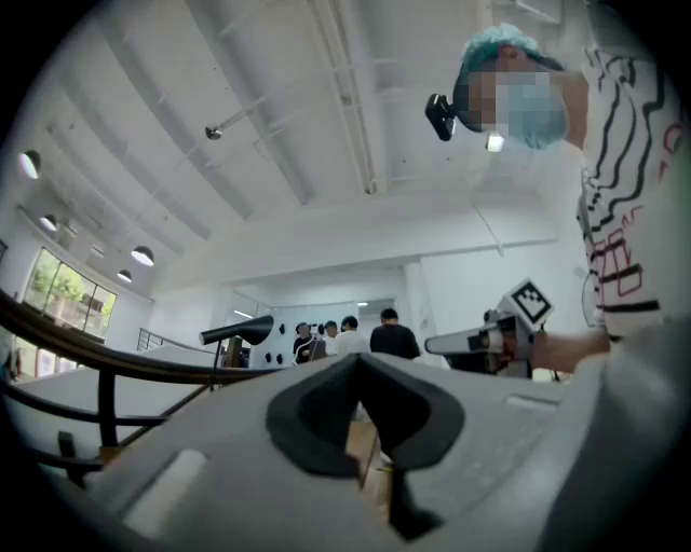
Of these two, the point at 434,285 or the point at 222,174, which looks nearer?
the point at 434,285

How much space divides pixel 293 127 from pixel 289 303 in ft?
12.87

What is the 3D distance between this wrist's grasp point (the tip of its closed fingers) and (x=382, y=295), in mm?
3880

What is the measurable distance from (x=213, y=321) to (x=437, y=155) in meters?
5.03

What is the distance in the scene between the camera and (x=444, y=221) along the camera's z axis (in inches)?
76.98

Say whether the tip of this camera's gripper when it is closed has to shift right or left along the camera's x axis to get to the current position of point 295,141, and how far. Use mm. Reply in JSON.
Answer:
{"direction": "left", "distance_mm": 863}

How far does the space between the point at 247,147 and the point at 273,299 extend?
12.396 feet

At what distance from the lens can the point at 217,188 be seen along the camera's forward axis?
7.743ft

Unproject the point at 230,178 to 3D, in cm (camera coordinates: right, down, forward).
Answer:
(-227.0, -175.1, 235.7)

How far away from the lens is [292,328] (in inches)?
157.61

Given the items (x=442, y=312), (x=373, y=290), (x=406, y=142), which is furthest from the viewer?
(x=373, y=290)

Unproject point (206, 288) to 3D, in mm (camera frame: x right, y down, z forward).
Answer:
(-3097, 338, 2772)

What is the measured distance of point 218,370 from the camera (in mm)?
566

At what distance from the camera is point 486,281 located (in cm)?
153.8

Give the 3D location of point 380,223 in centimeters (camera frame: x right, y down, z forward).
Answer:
(37.8, -67.1, 216.6)

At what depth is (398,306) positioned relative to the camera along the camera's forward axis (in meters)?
3.68

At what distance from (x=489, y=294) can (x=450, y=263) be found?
565 mm

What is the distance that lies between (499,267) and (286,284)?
4745 mm

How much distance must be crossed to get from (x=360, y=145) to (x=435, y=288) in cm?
197.6

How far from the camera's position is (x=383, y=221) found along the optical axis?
2175mm

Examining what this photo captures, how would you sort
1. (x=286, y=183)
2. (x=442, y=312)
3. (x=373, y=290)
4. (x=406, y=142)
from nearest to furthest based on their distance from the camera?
(x=442, y=312)
(x=406, y=142)
(x=286, y=183)
(x=373, y=290)

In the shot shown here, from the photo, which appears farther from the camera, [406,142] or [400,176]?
[400,176]

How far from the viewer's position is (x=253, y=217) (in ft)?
10.34

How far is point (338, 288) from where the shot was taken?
164.75 inches

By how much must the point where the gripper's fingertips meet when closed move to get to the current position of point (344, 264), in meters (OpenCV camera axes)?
(-0.107, -0.151, 1.897)

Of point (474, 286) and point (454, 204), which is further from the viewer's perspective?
point (454, 204)

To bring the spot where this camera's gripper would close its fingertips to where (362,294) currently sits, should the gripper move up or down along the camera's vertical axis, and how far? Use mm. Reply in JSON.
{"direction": "down", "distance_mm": 502}
